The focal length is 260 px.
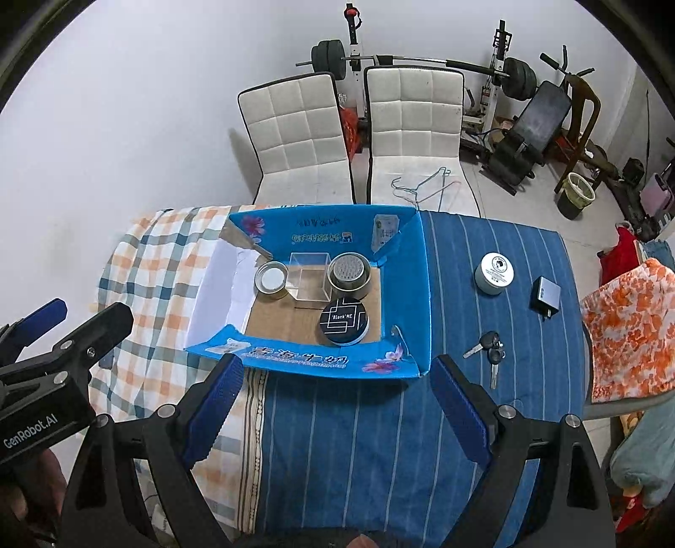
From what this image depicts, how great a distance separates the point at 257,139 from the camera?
92.1cm

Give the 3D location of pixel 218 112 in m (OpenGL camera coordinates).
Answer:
(-0.495, 0.744, -0.847)

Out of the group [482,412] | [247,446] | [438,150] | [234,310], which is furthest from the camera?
[438,150]

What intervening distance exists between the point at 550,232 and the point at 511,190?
47.06 inches

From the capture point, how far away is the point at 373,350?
358mm

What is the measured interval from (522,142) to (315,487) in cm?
179.4

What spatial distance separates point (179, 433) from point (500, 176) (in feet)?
5.973

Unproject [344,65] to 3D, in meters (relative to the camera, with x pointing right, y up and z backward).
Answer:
(0.068, 1.407, -1.213)

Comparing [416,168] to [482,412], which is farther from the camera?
[416,168]

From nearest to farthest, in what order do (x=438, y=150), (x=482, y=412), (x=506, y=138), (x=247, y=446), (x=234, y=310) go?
(x=482, y=412) → (x=247, y=446) → (x=234, y=310) → (x=438, y=150) → (x=506, y=138)

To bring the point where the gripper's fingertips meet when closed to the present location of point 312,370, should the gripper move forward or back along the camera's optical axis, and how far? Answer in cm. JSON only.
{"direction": "forward", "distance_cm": 16.3}

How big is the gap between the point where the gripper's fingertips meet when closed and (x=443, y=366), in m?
0.054

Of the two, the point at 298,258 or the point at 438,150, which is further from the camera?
the point at 438,150

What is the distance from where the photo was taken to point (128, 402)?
0.397 m

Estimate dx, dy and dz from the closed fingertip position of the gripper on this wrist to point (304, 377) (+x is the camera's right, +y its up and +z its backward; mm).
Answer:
(-46, -107, -255)

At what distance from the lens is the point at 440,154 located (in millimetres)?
932

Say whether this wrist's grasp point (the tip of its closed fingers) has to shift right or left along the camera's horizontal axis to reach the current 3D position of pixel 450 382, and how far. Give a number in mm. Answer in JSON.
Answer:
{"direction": "right", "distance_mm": 45}

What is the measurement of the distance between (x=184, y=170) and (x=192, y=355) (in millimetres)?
711

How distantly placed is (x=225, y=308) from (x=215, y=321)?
3.0 centimetres

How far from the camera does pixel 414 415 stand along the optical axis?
33.7 cm

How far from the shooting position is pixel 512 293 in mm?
387

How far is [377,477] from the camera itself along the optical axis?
0.993ft

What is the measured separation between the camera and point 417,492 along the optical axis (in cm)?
28.0

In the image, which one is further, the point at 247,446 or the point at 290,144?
the point at 290,144

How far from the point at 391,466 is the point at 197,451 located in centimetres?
34.7

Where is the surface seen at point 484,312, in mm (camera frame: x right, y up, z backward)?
(254, -45, -383)

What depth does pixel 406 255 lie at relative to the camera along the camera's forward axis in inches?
14.45
